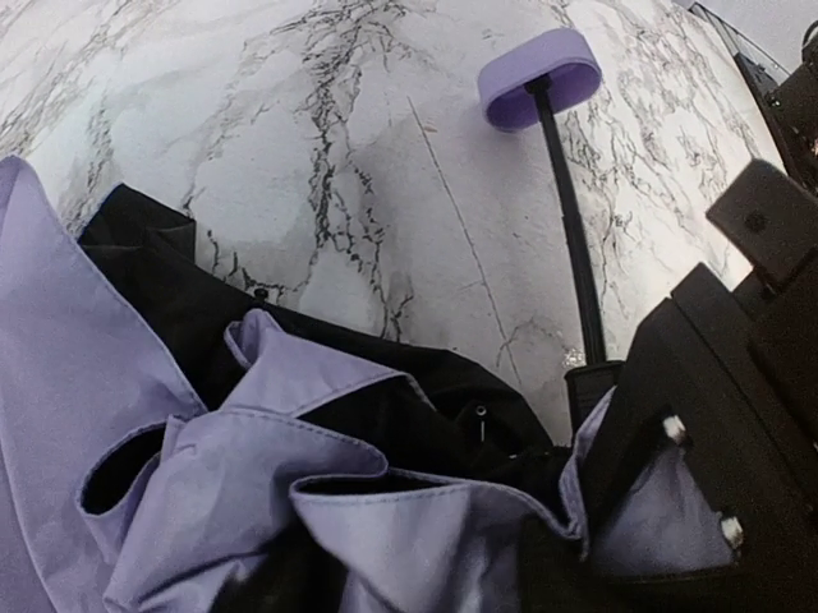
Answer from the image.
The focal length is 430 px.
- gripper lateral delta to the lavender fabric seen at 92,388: 10 centimetres left
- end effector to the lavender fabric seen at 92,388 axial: 2 centimetres
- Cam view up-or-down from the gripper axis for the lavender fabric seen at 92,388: Up
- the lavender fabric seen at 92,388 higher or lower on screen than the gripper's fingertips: Higher
